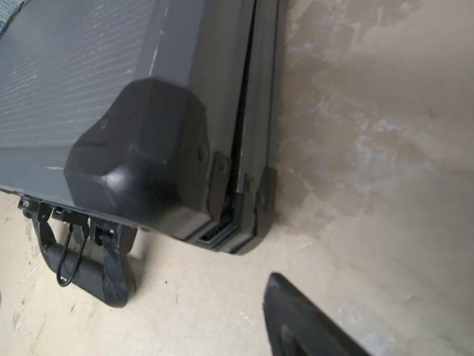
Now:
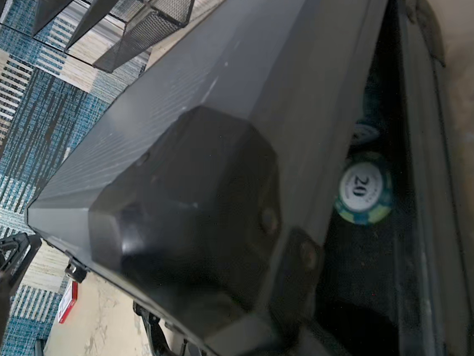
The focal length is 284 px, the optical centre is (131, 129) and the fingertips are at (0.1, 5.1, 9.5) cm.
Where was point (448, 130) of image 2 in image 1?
[279, 44]
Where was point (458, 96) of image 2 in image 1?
[290, 20]
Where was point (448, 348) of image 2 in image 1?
[247, 177]
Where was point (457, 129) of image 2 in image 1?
[285, 44]
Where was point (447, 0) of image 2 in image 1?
out of view
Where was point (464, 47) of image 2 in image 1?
out of view
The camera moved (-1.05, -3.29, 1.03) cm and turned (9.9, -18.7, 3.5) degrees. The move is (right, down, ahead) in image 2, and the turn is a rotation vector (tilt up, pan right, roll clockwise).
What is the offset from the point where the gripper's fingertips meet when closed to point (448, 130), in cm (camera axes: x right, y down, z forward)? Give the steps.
In image 1: (279, 44)
Lens distortion: small, but non-square pixels can throw off triangulation
Depth by eye ≈ 14.7 cm
Right of the camera = (x - centre x) × depth / focal length = (448 - 131) × 14.7 / 284 = 16.4 cm
Down from the camera = (y - centre y) × depth / focal length = (130 - 129) × 14.7 / 284 = 0.1 cm
Offset = (right, down, depth) - fingertips = (16.4, 0.1, 14.7) - (0.1, 5.1, 9.5) = (16.3, -5.0, 5.2) cm
Would closing now pinch that exact spot? no
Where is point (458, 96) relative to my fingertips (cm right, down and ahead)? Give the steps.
In image 1: (290, 20)
Lens distortion: small, but non-square pixels can throw off triangulation
Depth by eye ≈ 15.8 cm
Right of the camera ≈ 18.3 cm
Down from the camera ≈ -1.7 cm
Offset = (right, down, depth) - fingertips = (18.3, -1.7, 15.8) - (0.1, 5.1, 9.5) = (18.2, -6.8, 6.3) cm
Would closing now pinch that exact spot? no
